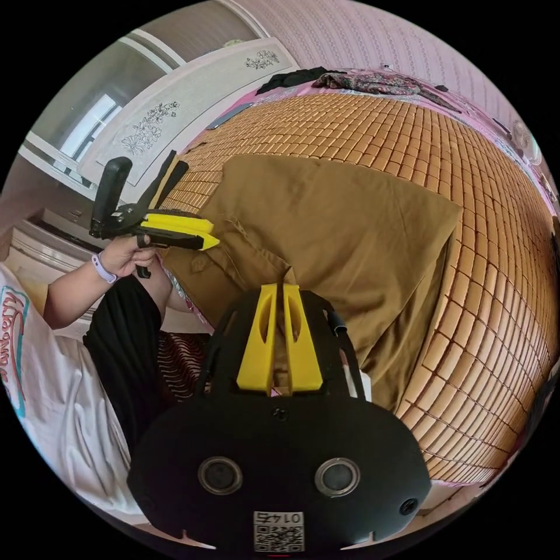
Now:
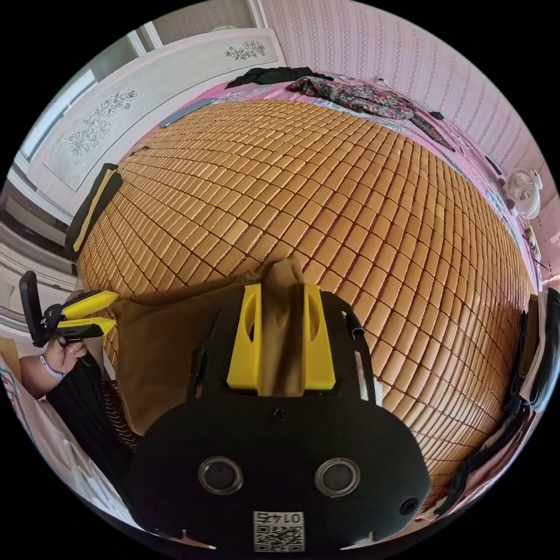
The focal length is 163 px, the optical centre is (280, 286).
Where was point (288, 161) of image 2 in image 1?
[335, 125]
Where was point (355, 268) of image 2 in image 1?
[401, 170]
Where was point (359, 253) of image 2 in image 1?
[401, 163]
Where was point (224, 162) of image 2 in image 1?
[287, 132]
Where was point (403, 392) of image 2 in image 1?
[473, 253]
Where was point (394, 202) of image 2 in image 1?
[417, 140]
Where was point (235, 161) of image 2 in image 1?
[296, 130]
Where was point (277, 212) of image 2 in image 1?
[338, 149]
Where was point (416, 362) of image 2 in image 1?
[472, 230]
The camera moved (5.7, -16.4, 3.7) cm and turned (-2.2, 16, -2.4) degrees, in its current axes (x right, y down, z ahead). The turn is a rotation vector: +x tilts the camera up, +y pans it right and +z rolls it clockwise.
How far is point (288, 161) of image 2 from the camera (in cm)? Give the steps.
Same point in image 1: (335, 125)
Lens distortion: too large to triangulate
Depth by eye ≈ 23.3 cm
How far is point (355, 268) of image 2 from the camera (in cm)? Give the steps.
Same point in image 1: (401, 170)
Lens distortion: too large to triangulate
Depth by eye ≈ 18.2 cm
